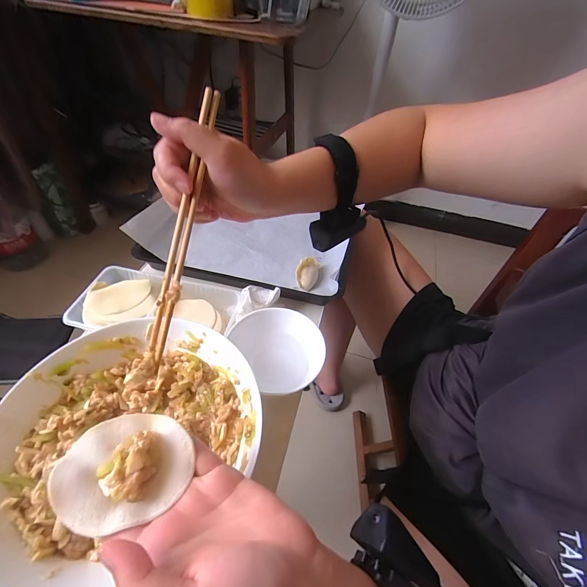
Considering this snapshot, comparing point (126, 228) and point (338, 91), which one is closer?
point (126, 228)

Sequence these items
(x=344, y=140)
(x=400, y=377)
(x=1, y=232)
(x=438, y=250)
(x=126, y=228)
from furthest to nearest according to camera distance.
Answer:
(x=438, y=250) > (x=1, y=232) > (x=400, y=377) > (x=126, y=228) > (x=344, y=140)

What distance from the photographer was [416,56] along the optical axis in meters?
0.894

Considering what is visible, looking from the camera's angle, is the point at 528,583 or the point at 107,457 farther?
the point at 528,583

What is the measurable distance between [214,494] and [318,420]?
700 millimetres

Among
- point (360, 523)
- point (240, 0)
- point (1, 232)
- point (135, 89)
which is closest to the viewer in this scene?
point (360, 523)

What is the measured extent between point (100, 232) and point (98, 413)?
136.5cm

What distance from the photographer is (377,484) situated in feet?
1.619

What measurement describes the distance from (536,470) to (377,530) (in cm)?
13.1

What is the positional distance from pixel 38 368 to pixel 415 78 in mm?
1181

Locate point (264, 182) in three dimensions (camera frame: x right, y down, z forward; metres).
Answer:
(-0.024, -0.094, 0.267)

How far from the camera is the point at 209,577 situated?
0.486 feet

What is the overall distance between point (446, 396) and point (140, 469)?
358 mm

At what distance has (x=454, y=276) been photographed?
165.2cm

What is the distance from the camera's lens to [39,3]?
0.744 m

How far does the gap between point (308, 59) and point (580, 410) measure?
1.231m

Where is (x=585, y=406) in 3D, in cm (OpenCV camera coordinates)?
(19.6, 7.6, 21.3)

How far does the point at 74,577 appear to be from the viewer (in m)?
0.217

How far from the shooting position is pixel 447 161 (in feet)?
1.040

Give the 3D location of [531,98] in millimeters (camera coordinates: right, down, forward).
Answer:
(187, -153, 248)

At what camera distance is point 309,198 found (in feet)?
1.017

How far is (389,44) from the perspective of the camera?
0.862 m

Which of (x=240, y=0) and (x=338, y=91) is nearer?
(x=240, y=0)
